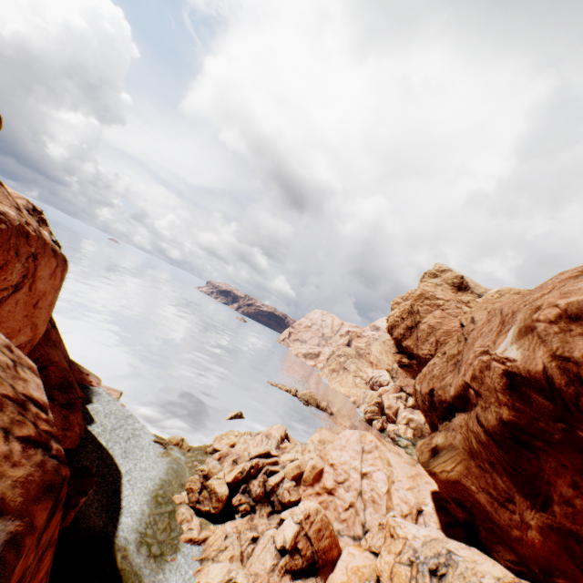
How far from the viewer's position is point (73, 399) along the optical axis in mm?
22219

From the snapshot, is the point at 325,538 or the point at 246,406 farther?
the point at 246,406

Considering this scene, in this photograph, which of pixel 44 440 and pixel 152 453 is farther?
pixel 152 453

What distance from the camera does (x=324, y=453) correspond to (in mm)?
25766

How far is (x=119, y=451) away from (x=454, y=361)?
87.4 ft

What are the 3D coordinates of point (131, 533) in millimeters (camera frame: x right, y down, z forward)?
(-9461, 14312, 17250)

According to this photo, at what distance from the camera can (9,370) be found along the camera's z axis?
171 inches

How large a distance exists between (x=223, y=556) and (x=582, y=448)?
20263mm

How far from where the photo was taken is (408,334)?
53688 mm

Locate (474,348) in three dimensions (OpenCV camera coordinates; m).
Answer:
(10.27, 3.20, 16.39)

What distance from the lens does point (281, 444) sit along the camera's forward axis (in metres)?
29.5

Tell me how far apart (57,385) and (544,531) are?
30151 mm

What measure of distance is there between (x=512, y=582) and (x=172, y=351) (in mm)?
56834

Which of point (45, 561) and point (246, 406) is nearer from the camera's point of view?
point (45, 561)

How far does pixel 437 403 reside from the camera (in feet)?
62.1

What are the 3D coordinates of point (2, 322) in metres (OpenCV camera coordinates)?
(-16.19, 1.71, 16.31)

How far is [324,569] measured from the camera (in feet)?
60.9

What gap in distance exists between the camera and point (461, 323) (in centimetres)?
2364

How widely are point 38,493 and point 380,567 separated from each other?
20989 mm

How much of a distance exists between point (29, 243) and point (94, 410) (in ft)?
59.1

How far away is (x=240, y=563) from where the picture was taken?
730 inches

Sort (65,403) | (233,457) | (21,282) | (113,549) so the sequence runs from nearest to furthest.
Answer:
(113,549) → (21,282) → (65,403) → (233,457)

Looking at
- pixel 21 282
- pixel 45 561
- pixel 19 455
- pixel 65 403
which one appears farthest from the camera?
pixel 65 403
